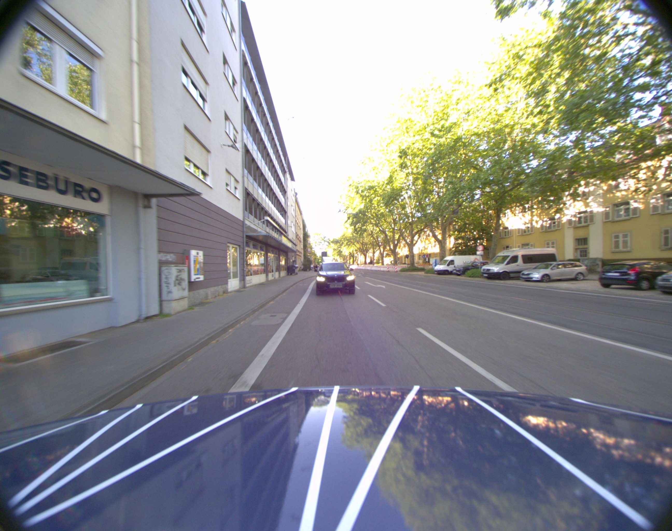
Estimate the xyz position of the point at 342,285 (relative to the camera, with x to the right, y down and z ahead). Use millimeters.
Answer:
(235, 796, 11109)

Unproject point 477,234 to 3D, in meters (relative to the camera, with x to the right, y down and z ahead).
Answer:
(23.34, -5.57, 39.18)

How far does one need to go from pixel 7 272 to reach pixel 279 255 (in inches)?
815

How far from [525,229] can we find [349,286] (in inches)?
1343

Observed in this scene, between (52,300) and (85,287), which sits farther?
(85,287)

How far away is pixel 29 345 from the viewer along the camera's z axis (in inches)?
154

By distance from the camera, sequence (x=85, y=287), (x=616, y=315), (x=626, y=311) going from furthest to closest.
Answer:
1. (x=626, y=311)
2. (x=616, y=315)
3. (x=85, y=287)

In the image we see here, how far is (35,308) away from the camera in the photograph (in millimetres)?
4115

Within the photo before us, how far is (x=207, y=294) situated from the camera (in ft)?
30.2

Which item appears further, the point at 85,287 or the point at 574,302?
the point at 574,302

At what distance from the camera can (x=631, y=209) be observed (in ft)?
70.5

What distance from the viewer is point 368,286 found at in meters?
16.2

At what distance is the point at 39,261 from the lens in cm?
604

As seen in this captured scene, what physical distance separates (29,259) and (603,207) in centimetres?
3927

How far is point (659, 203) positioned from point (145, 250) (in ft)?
115

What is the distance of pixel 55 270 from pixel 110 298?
7.57ft

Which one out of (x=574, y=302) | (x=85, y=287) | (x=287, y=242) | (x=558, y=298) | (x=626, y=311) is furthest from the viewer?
(x=287, y=242)

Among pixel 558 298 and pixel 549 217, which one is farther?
pixel 549 217

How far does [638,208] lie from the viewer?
69.0 feet

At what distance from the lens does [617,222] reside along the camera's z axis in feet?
74.3

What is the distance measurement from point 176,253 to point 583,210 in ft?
121

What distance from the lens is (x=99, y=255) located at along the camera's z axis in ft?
17.0

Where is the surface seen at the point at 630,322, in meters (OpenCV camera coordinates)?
(7.14, 1.33, 5.75)
